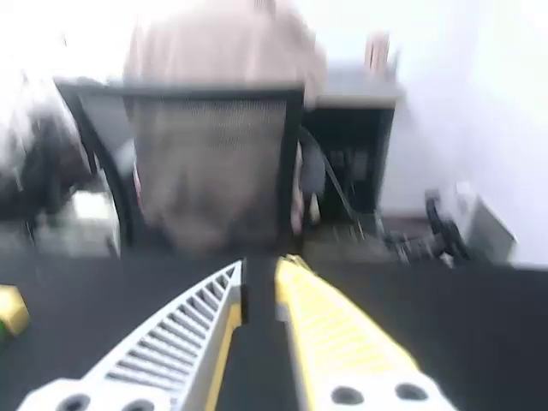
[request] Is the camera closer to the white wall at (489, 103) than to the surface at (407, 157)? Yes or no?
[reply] Yes
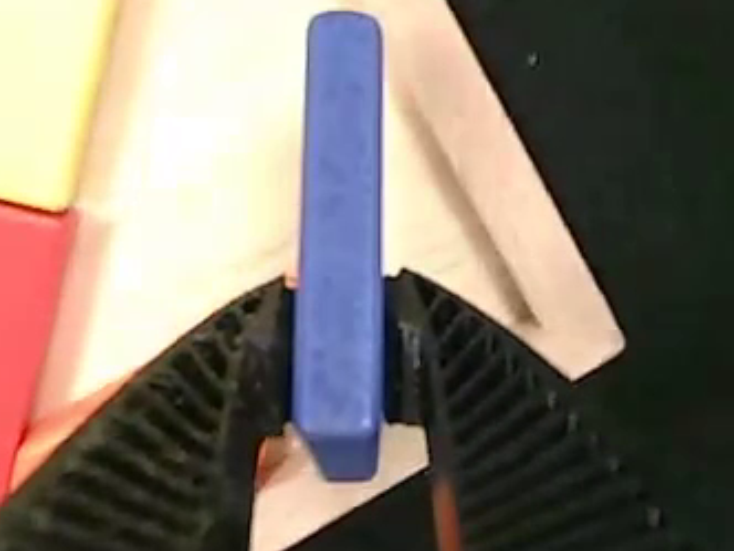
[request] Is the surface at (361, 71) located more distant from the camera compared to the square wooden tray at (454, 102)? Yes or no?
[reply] No
